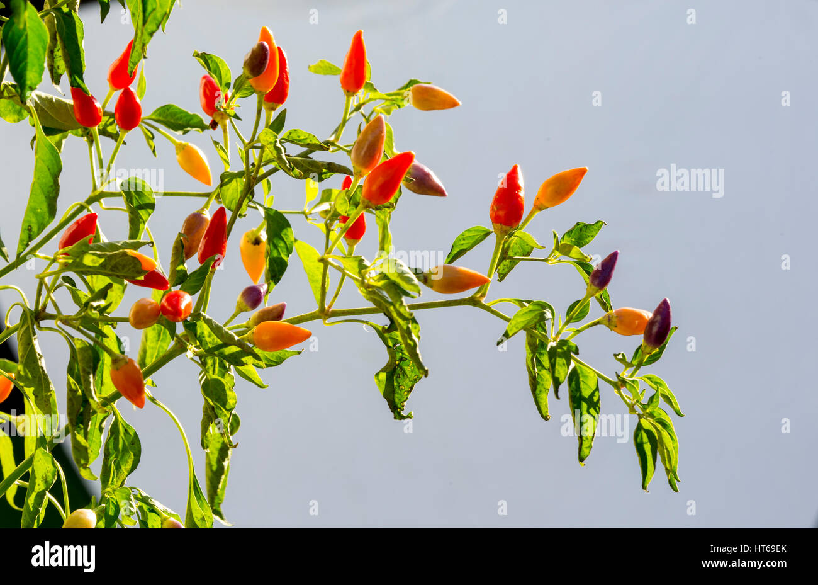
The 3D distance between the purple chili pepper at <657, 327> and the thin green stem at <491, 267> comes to 6.9 cm.
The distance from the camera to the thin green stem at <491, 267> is 45.5 cm.
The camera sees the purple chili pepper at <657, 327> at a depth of 45.1 cm.
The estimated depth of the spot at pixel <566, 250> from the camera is 46.3 cm.
